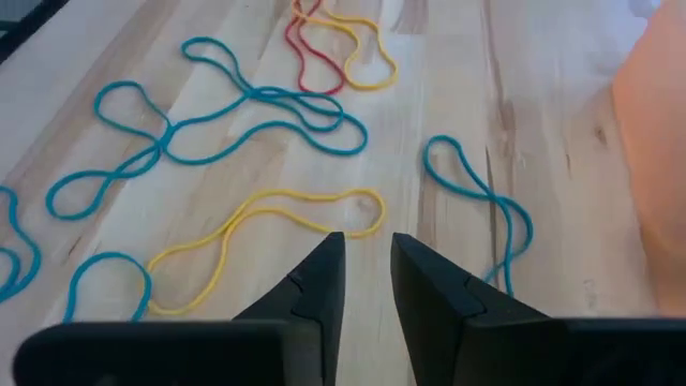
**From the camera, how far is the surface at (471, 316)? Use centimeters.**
6.1 centimeters

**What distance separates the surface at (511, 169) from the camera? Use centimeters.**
22.9 centimeters

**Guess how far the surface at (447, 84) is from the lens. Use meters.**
0.270 meters

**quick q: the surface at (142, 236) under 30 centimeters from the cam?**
yes

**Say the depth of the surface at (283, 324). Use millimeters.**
36 millimeters

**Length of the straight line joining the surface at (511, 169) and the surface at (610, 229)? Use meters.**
0.066 meters

